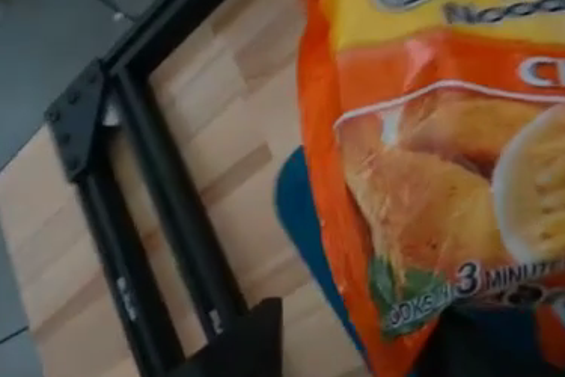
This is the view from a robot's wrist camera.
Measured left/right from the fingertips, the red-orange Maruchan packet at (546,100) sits 1.3 inches to the right.
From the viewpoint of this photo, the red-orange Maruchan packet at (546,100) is 3.5 inches away.
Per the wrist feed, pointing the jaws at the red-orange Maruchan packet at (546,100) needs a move up.
